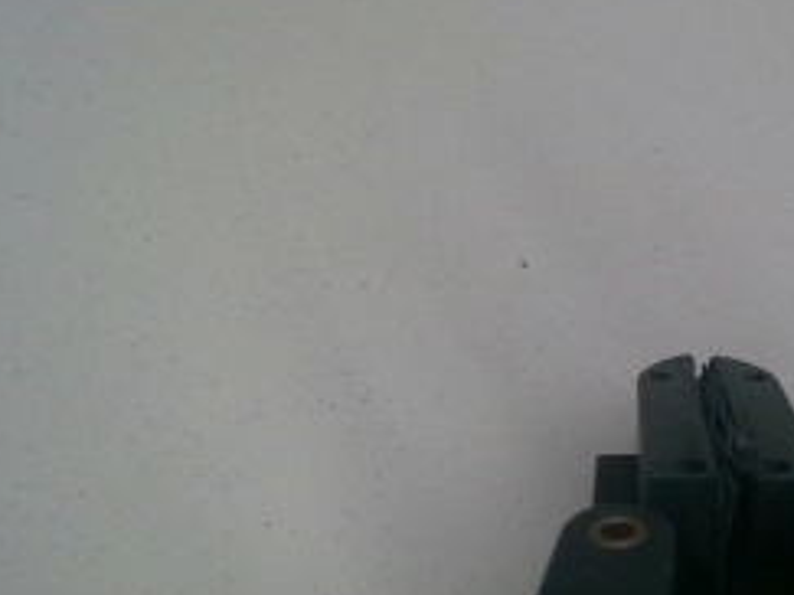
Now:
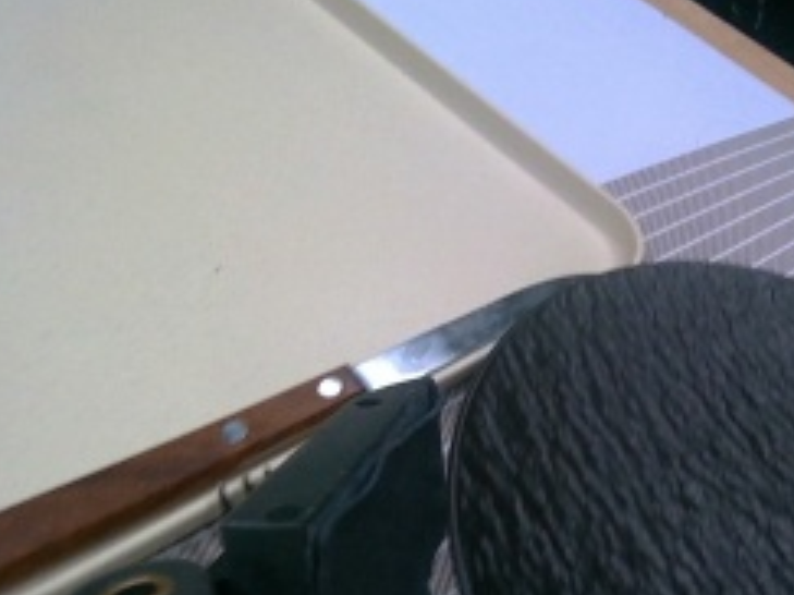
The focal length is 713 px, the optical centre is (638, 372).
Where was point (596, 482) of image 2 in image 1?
out of view
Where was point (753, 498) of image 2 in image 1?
out of view
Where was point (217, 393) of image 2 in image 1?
[536, 564]
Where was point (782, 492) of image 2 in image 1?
out of view
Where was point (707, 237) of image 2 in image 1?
out of view
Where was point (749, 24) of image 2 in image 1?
out of view
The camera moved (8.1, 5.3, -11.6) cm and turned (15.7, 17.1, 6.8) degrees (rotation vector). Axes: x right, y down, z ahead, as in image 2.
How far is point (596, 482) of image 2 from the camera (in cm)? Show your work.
Match in image 1: out of view, so can't triangulate
Depth by eye: about 20.6 cm
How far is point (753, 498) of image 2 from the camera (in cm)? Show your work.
Match in image 1: out of view, so can't triangulate
Depth by eye: about 22.3 cm
